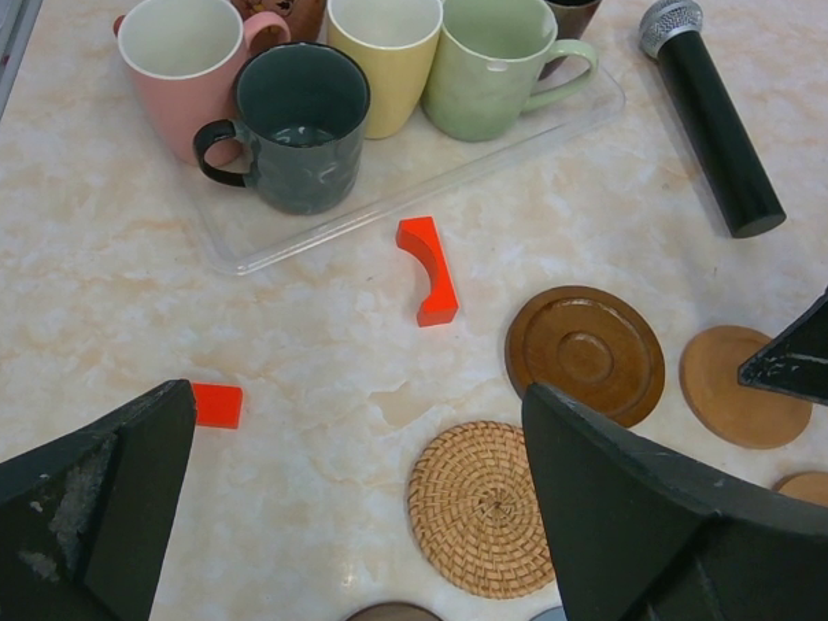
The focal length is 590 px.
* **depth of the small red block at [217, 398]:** 380mm
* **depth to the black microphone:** 468mm
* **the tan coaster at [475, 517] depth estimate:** 366mm
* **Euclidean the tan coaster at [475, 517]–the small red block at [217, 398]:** 178mm
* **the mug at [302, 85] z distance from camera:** 430mm
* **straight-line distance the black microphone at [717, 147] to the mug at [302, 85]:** 332mm
